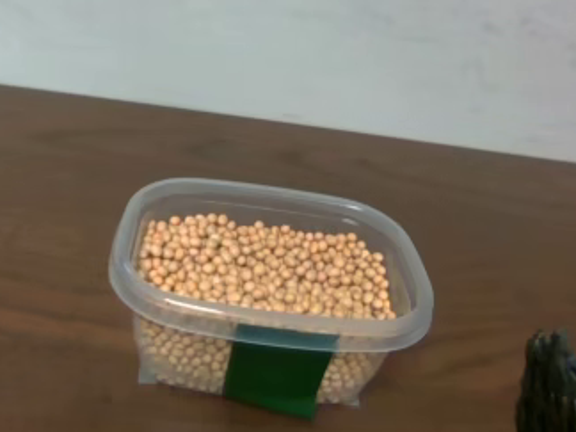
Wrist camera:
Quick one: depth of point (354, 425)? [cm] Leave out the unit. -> 30.4
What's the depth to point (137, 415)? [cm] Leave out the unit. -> 28.1
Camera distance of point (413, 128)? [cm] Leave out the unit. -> 65.3
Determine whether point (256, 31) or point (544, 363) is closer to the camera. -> point (544, 363)
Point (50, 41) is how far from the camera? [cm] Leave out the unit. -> 55.0
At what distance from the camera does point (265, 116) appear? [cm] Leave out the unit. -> 62.3
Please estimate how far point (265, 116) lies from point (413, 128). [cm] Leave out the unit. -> 16.4
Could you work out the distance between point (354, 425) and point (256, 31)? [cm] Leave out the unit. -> 40.3
